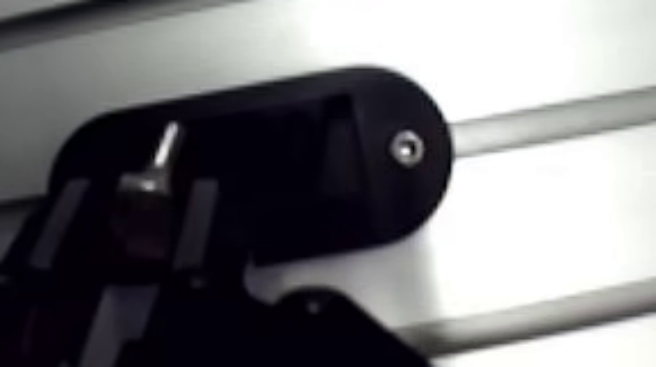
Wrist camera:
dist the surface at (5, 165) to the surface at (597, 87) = 16 cm
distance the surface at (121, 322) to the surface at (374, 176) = 8 cm
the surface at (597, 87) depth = 22 cm
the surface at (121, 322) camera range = 22 cm
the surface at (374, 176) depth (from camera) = 21 cm
